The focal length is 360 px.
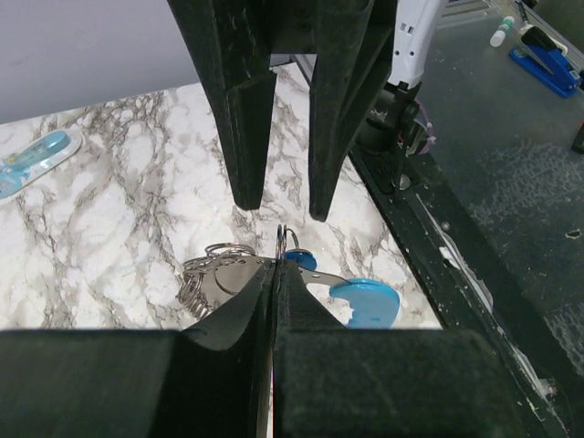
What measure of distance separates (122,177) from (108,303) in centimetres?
20.8

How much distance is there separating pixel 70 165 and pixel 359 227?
1.559ft

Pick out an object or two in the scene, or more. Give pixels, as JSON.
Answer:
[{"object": "dark blue key tag", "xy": [299, 258]}, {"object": "light-blue strap", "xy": [365, 302]}]

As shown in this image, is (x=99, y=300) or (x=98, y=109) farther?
(x=98, y=109)

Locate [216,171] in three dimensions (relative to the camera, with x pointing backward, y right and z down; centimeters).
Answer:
(-58.2, -12.8, -8.6)

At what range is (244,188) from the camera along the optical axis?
0.469 feet

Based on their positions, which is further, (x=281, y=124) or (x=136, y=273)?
(x=281, y=124)

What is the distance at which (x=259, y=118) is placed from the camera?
14.8 centimetres

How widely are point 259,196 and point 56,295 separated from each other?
451 millimetres

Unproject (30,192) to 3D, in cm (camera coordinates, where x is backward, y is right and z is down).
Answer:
(-55.1, -41.3, -5.0)

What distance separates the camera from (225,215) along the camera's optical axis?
0.540 m

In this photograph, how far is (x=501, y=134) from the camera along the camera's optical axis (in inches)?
25.15

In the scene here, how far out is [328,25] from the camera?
10.6 cm

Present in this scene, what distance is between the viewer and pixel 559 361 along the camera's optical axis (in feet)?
1.465

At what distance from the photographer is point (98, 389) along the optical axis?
0.100ft

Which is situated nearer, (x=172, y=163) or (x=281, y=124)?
(x=172, y=163)

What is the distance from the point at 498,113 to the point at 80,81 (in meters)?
0.776

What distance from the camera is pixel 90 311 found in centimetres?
46.2
